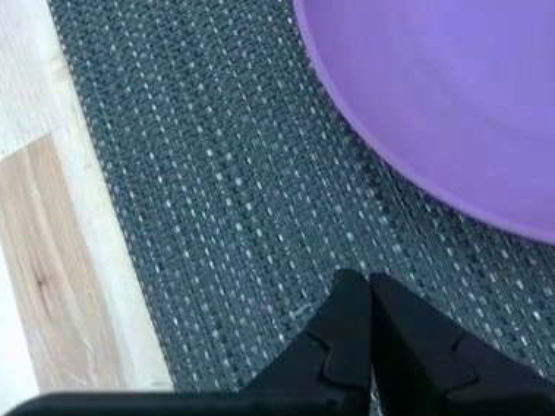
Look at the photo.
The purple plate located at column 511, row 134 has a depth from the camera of 141 millimetres.
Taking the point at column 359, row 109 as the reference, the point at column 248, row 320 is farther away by 28 millimetres.
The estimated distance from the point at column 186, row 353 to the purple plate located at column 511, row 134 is 135 millimetres.
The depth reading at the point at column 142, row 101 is 199 millimetres.
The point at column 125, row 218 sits 193 millimetres from the camera.
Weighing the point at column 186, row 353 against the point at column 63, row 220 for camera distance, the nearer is the point at column 186, row 353.
